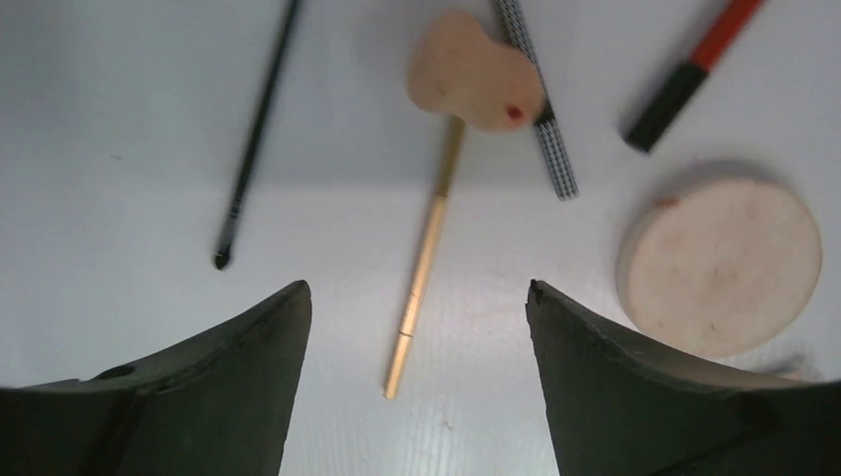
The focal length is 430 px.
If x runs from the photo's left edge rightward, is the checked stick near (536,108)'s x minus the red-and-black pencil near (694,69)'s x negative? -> Yes
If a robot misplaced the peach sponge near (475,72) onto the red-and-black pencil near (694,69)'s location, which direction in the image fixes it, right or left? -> Left
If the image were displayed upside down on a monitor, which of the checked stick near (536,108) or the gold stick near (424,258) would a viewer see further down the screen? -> The checked stick
